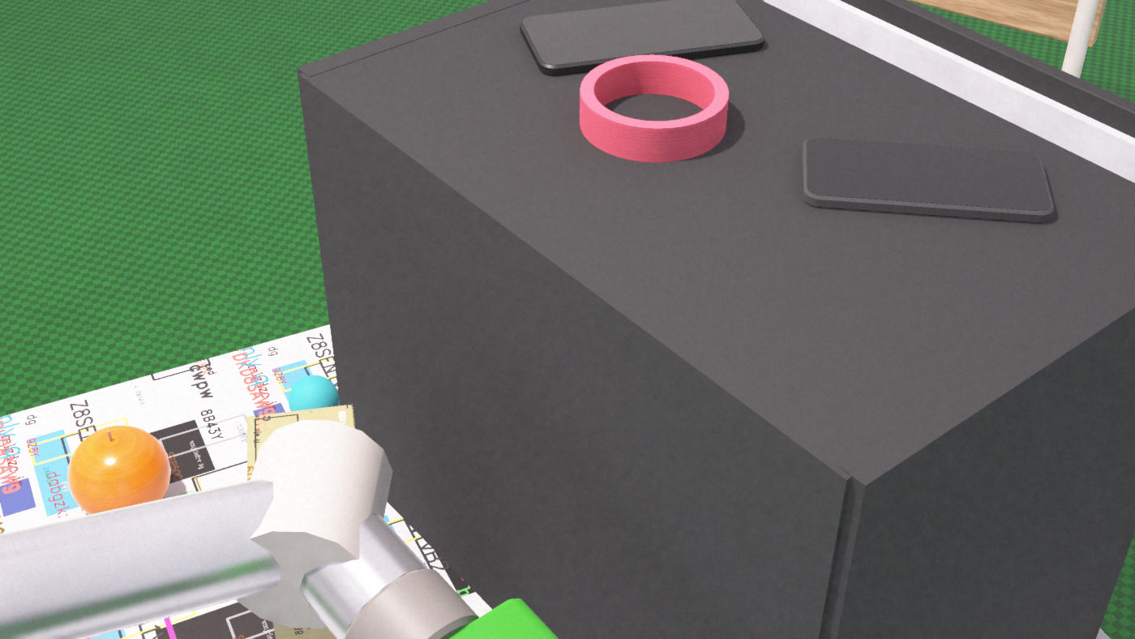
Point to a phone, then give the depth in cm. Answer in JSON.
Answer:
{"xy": [639, 33], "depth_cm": 98.1}

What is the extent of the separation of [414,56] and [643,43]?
0.16 m

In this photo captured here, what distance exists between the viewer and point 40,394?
7.481 feet

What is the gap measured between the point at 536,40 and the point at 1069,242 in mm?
379

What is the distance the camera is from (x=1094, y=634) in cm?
102.1

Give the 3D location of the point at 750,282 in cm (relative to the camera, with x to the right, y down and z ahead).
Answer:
(9.9, -2.0, 77.1)

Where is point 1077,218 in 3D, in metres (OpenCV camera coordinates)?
(0.295, -0.058, 0.820)

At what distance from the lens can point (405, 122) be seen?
90.2cm

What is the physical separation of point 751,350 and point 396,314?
13.06 inches

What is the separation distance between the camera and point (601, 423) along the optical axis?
0.81m

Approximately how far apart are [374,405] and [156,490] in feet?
0.60

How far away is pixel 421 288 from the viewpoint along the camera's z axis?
3.055 feet

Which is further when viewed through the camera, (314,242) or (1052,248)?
(314,242)

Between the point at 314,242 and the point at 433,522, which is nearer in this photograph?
the point at 433,522

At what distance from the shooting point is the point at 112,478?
1.07m

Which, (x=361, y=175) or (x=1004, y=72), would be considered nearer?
(x=361, y=175)

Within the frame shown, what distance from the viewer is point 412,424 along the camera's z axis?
1.03 m

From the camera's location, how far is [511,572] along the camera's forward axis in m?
1.00
